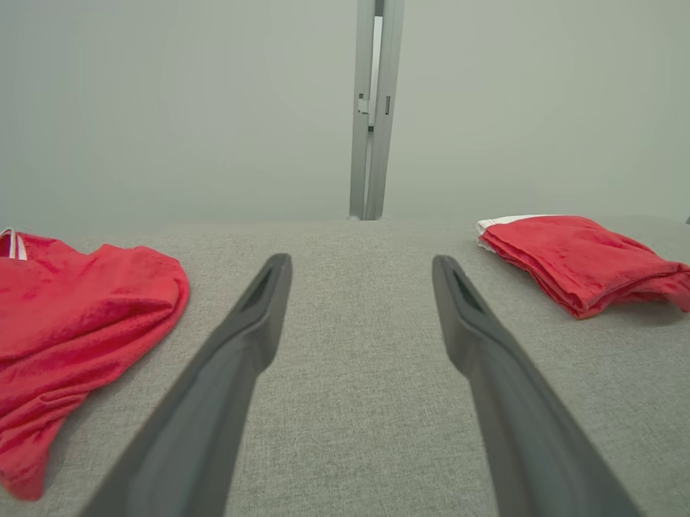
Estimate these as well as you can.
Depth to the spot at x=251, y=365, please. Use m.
0.079m
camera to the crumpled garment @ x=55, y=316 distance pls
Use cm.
23.1cm
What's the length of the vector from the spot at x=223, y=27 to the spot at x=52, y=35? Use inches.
11.3in
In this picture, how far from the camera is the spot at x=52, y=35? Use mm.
563mm
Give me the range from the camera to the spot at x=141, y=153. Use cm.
68.1cm
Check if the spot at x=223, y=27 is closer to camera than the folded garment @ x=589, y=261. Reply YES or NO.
NO
